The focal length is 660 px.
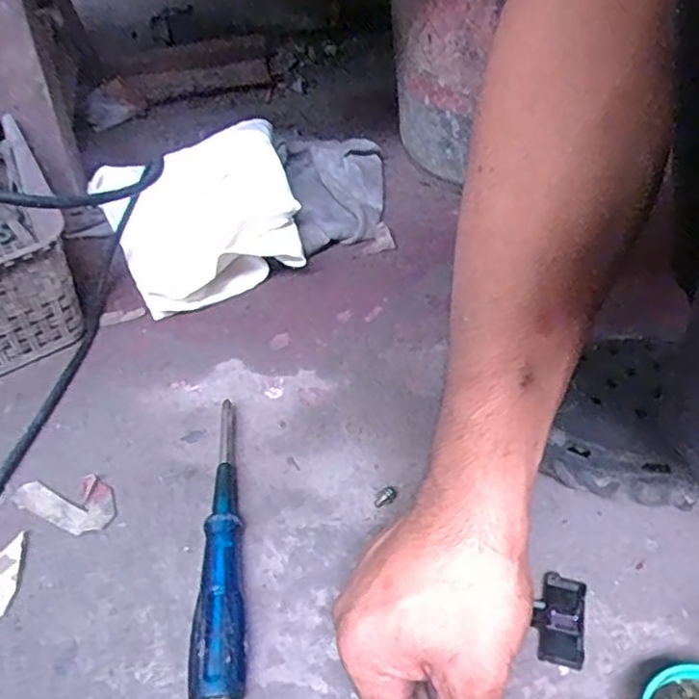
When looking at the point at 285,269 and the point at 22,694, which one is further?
the point at 285,269

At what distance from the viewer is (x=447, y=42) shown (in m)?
0.56

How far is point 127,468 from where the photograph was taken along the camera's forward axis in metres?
0.43

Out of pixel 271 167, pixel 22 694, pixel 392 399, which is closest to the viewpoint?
pixel 22 694

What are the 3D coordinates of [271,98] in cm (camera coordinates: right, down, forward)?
(-9.7, -31.2, 82.8)

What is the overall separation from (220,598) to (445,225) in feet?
1.29

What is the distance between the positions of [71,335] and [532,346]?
0.38m

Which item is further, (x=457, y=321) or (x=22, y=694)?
(x=22, y=694)

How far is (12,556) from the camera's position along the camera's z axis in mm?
388

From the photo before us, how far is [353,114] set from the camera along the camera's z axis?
2.653ft

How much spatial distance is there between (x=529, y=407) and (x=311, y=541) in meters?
0.17

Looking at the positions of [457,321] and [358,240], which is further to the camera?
[358,240]

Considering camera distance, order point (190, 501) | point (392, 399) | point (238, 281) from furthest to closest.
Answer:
point (238, 281)
point (392, 399)
point (190, 501)

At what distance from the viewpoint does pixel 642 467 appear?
1.231 feet

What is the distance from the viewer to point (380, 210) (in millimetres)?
633

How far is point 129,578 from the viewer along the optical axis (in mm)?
379

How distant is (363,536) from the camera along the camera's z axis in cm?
38.9

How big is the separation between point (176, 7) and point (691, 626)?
2.784ft

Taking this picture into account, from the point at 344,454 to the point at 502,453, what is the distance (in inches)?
6.93

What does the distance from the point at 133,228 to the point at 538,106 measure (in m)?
0.38

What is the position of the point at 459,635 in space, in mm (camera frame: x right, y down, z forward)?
(44, 113, 263)

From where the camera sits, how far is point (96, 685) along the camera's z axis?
0.34 metres

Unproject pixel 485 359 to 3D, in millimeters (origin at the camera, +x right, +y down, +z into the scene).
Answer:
(57, 4, 276)
